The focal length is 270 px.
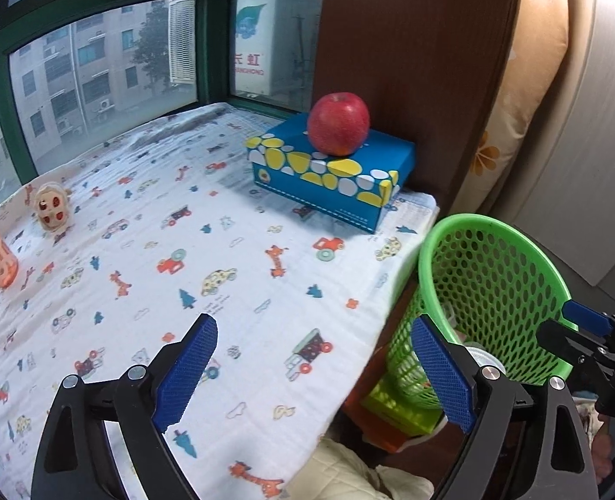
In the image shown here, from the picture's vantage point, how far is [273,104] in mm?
693

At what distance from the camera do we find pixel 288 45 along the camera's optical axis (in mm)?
804

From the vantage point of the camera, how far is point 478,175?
606 mm

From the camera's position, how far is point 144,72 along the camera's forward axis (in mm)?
516

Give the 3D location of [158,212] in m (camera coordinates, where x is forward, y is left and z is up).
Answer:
(0.382, 0.244, 0.060)

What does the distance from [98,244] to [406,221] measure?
48.7 cm

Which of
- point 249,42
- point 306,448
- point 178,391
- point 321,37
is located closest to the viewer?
point 178,391

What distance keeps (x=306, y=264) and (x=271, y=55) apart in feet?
2.916

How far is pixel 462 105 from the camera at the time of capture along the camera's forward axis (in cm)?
30.3

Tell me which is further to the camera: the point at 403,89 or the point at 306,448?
the point at 403,89

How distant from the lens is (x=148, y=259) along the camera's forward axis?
31.9 cm

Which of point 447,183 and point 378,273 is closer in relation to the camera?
point 378,273

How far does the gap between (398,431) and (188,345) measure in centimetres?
50.3

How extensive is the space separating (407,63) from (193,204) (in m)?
0.405

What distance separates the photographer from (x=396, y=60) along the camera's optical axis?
318 millimetres

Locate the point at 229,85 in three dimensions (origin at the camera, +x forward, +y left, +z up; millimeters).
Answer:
(730, 261, 541)

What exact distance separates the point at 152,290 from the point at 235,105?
0.667 m

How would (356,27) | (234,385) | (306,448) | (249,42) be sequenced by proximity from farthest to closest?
1. (249,42)
2. (356,27)
3. (234,385)
4. (306,448)

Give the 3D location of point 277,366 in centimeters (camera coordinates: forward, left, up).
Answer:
(23.9, 2.9, -11.3)

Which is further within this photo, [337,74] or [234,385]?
[337,74]

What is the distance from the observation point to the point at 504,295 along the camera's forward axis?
36.1 cm

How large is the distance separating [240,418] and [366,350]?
0.140 m

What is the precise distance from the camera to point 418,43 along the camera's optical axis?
28.0cm
